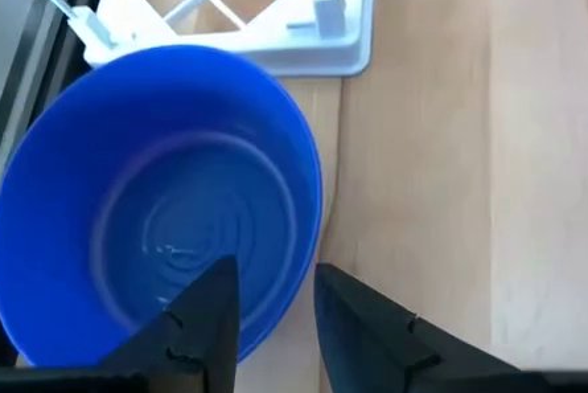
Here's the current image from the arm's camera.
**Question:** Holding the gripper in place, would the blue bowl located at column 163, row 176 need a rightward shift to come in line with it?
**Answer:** Yep.

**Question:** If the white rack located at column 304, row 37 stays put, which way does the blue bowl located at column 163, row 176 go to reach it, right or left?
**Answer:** right

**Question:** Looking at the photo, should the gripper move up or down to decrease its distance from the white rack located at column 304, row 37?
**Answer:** up

